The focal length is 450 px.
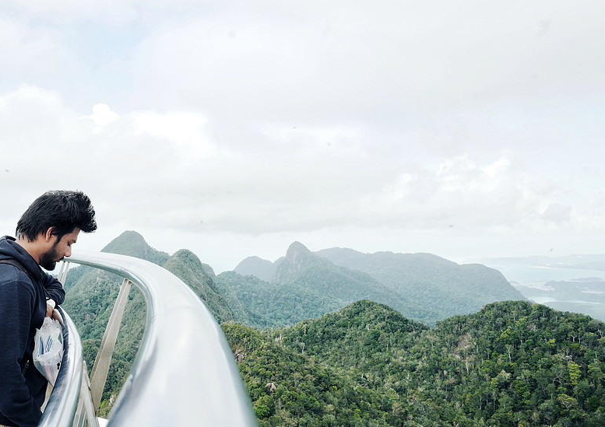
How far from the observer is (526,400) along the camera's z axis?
49.6m

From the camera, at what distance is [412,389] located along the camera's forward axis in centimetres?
5453

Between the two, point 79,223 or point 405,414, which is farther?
point 405,414

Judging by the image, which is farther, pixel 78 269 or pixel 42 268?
pixel 78 269

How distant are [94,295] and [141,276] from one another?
1.31 m

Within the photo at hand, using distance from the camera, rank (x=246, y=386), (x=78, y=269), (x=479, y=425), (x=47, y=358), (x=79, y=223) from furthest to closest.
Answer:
1. (x=479, y=425)
2. (x=78, y=269)
3. (x=79, y=223)
4. (x=47, y=358)
5. (x=246, y=386)

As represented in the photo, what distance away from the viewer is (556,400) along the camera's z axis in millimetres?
47791

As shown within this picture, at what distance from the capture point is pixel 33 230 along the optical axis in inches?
58.2

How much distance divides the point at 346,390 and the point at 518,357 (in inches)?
880

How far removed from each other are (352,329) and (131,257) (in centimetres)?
6932

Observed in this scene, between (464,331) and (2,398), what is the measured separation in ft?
221

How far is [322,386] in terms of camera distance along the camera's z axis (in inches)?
1788

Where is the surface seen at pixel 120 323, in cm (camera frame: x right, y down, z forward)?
(-63, 38, 149)

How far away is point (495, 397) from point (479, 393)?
1663 millimetres

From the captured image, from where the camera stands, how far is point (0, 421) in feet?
4.26

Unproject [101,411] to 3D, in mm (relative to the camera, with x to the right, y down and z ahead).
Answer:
(-686, 680, 1453)

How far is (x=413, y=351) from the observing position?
60932mm

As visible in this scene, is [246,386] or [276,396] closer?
[246,386]

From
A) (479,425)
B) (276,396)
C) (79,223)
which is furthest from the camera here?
(479,425)

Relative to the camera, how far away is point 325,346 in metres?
67.2

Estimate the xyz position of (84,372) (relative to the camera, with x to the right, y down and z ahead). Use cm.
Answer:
(-59, 43, 116)

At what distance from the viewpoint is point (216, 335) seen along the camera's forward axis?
24.5 inches

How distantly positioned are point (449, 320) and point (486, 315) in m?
4.81
